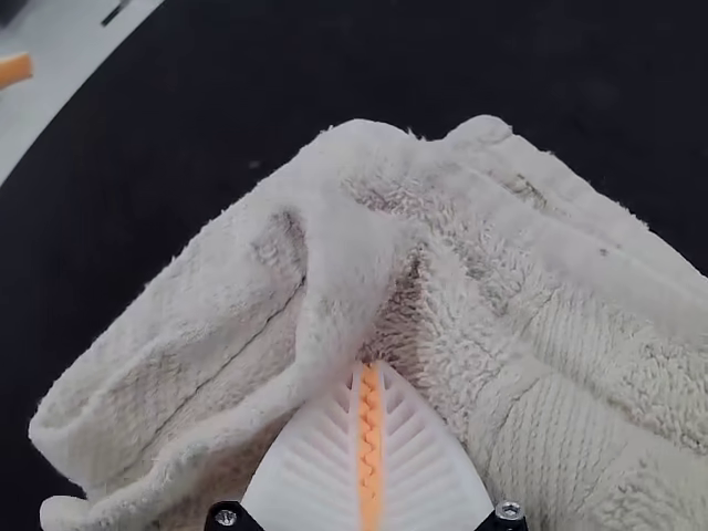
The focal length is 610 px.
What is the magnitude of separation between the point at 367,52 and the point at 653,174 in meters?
0.129

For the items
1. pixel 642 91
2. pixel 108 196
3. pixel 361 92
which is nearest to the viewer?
pixel 642 91

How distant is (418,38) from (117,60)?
29.9 cm

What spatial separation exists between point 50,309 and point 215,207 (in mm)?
105

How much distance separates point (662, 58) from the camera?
0.150 meters

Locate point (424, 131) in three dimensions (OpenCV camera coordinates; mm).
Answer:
(19, -46, 184)

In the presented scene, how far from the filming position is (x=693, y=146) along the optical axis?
0.435ft

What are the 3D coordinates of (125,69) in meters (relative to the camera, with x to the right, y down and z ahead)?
(-0.170, -0.151, 0.384)

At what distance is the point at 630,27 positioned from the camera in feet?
0.536

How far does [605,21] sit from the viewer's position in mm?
170

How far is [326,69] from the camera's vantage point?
0.232 m

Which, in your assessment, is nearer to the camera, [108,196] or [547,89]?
[547,89]

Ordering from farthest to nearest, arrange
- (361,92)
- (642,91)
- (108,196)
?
1. (108,196)
2. (361,92)
3. (642,91)

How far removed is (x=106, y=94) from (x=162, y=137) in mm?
139

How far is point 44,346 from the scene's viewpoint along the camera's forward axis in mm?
236

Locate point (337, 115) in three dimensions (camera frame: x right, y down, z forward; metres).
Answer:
(-0.009, -0.058, 0.210)

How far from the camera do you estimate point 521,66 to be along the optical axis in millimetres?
178

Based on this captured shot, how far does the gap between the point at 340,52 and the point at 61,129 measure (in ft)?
0.881

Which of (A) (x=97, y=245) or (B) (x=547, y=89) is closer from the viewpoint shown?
(B) (x=547, y=89)

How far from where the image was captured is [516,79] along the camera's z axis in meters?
0.176

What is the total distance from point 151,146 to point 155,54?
0.125 m

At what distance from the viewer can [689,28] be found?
0.495ft
